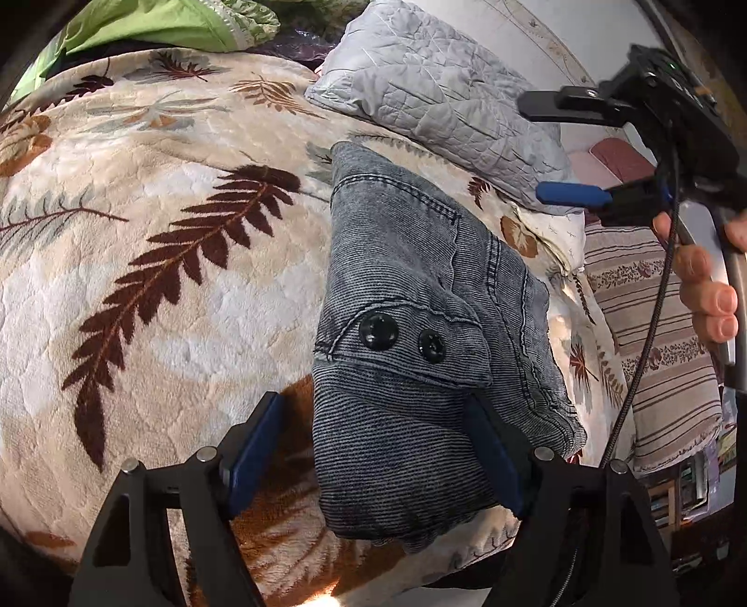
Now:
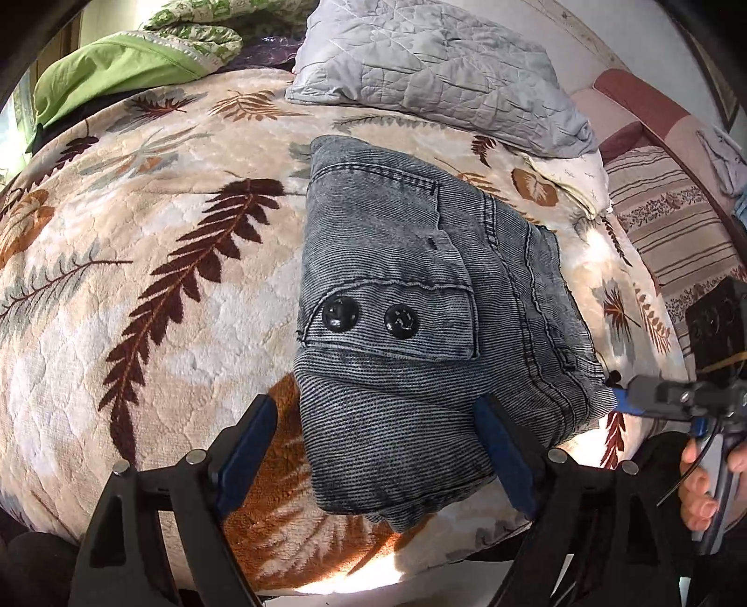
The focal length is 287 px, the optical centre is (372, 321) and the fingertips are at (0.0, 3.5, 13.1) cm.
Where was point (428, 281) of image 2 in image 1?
[449, 313]
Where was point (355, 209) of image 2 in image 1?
[386, 226]
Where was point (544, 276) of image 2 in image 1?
[536, 319]
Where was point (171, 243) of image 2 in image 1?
[175, 211]
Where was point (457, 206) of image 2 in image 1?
[471, 241]
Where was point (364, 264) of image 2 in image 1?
[402, 284]
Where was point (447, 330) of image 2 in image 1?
[470, 358]
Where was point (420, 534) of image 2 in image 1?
[407, 557]
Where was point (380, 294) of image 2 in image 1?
[415, 317]
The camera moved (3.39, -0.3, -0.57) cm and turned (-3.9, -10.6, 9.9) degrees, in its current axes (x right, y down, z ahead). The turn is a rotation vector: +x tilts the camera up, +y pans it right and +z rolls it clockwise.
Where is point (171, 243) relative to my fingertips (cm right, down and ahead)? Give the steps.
Match in image 1: (175, 211)
Lens distortion: noticeable, but triangulation still works here
Corrected for the turn = (175, 211) rotated by (3.9, 10.6, -9.9) degrees = (226, 230)
Parallax in x = 226 - 171 = 55 px
Pixels from centre = 226 - 372 = -146 px
Depth = (focal length * move right - pixels from centre * move ahead) / parallax = (287 * 3.39 - (-146) * (-0.57)) / 55 = (972.93 - 83.22) / 55 = 889.71 / 55 = 16.2 cm
Right of the camera: about -14.2 cm
Down from the camera: about -5.6 cm
Offset = (right, down, depth) - fingertips = (-14.2, -5.6, 16.2) - (0.0, 3.5, 13.1) = (-14.2, -9.1, 3.1) cm
If I closed now, would that point be between the fingertips? no
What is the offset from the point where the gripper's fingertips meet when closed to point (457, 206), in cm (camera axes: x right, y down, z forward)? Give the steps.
Match in image 1: (471, 241)
Lens distortion: small
Corrected for the turn = (471, 241) rotated by (3.9, 10.6, -9.9) degrees = (519, 189)
Parallax in x = 519 - 457 = 62 px
Pixels from centre = 519 - 372 = 147 px
Depth = (focal length * move right - pixels from centre * move ahead) / parallax = (287 * 3.39 - 147 * (-0.57)) / 62 = (972.93 - (-83.79)) / 62 = 1056.72 / 62 = 17.0 cm
Right of the camera: about 5.6 cm
Down from the camera: about -7.5 cm
Offset = (right, down, depth) - fingertips = (5.6, -7.5, 17.0) - (0.0, 3.5, 13.1) = (5.6, -11.0, 3.9) cm
If I closed now, would that point be between the fingertips? no
